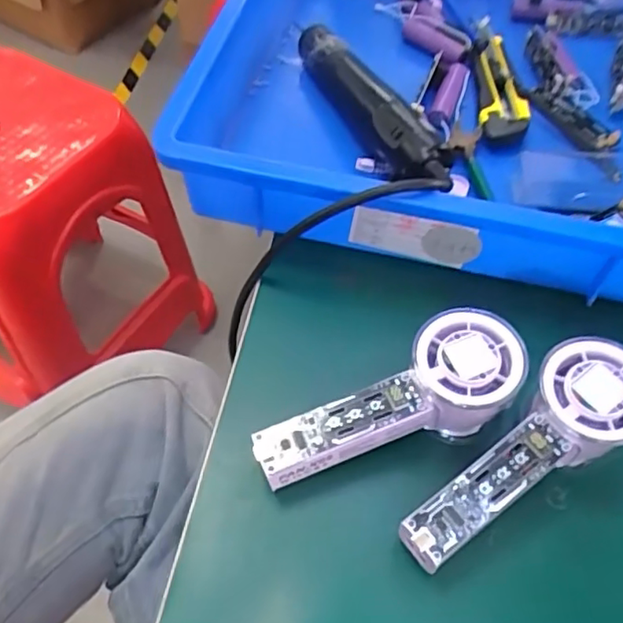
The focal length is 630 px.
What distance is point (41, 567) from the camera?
400mm

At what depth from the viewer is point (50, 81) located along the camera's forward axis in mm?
949

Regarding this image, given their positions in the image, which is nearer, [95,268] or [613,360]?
[613,360]

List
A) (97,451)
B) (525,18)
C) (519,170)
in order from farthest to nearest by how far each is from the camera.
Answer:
(525,18), (519,170), (97,451)

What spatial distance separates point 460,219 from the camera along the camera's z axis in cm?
37.0

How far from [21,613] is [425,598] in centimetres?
26.7

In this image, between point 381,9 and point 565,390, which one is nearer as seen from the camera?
point 565,390

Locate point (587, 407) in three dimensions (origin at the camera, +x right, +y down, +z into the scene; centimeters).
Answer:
(13.8, 4.8, 31.3)

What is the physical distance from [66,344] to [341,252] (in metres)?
0.646

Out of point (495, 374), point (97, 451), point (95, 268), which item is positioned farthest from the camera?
point (95, 268)

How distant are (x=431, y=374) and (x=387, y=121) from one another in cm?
20.9

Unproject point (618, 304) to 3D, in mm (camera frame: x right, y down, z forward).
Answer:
(202, -4, 412)

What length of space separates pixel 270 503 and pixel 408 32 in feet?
1.493

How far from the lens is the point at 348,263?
0.426 metres

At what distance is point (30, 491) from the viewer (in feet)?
1.362

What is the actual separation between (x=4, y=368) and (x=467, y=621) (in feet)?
2.911

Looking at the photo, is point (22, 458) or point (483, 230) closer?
point (483, 230)

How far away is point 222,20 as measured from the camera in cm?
48.3

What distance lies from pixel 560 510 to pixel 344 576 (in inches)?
4.85

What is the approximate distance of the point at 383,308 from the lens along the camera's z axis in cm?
42.3

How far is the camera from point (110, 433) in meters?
0.423

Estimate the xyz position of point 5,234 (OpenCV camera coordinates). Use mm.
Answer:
(-394, -100, 803)

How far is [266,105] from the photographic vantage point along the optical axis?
54.5cm
